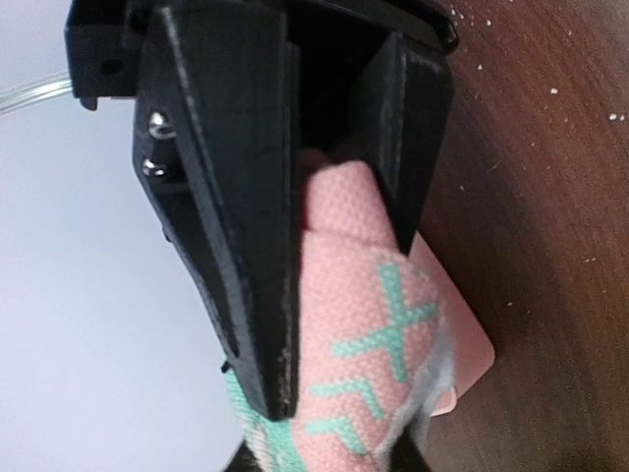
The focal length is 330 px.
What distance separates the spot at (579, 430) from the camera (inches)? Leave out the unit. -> 8.8
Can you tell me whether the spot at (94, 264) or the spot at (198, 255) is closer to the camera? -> spot at (198, 255)
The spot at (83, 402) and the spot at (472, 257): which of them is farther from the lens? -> spot at (83, 402)
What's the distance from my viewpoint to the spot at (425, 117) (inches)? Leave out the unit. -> 2.6
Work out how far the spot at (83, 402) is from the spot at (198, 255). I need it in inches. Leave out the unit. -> 25.5
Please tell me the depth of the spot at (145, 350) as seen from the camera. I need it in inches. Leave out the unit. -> 21.3
